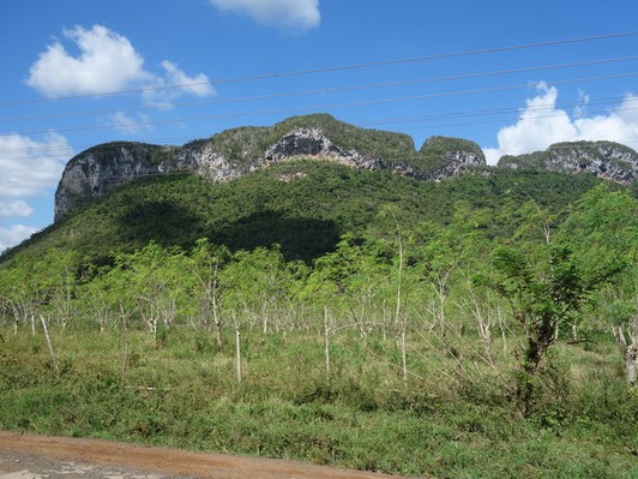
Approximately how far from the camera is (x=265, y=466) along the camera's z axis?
754 cm

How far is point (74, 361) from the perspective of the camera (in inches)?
736

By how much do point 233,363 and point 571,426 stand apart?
13.6 metres

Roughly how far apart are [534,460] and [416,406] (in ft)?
12.4

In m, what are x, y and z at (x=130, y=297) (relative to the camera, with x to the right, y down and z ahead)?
(-10.87, 3.32, 25.34)

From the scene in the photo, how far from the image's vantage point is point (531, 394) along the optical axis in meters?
10.5

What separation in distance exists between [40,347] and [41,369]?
29.3ft

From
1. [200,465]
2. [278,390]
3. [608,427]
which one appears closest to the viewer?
[200,465]

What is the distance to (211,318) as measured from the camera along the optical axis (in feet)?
123

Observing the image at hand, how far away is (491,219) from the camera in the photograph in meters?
14.3

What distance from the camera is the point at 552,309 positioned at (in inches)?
377

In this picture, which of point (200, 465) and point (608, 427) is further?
point (608, 427)

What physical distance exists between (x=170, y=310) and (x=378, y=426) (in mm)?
25242

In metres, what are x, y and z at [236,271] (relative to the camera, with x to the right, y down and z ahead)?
(-3.95, 1.56, 21.30)

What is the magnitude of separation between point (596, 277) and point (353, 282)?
8.61 meters

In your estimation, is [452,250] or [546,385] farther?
[452,250]

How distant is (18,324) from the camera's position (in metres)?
50.8

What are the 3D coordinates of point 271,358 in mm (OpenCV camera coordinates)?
(-2232, 5578, 20878)

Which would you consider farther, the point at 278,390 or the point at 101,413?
the point at 278,390

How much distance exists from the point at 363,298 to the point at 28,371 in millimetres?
16313

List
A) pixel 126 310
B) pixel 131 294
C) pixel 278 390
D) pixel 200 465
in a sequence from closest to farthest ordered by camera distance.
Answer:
pixel 200 465 → pixel 278 390 → pixel 131 294 → pixel 126 310

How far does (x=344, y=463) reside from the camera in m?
7.88

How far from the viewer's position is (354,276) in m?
20.3
